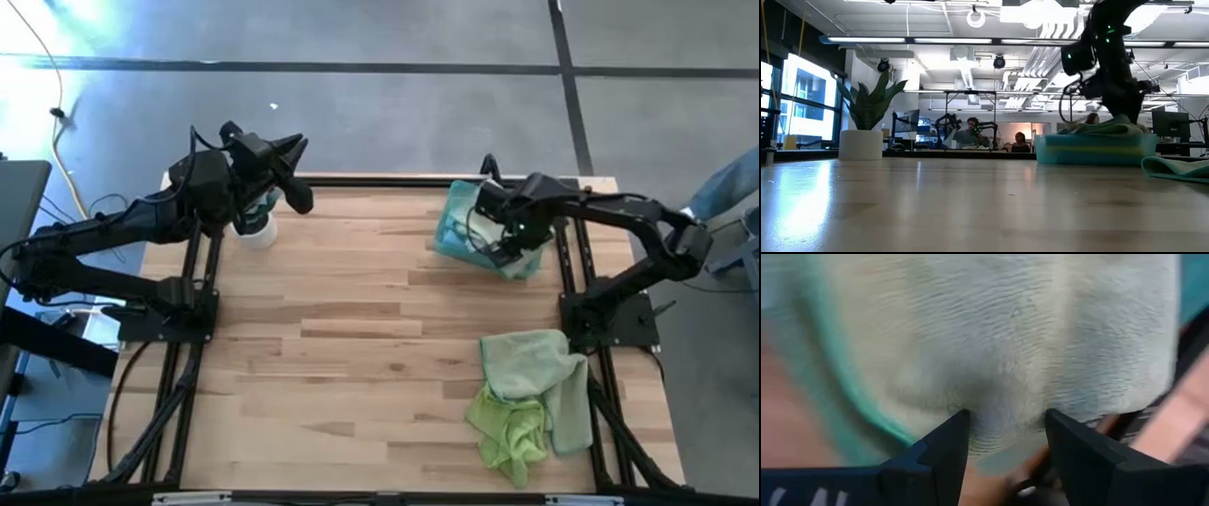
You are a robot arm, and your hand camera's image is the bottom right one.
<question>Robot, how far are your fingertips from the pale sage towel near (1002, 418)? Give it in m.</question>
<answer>0.01 meters</answer>
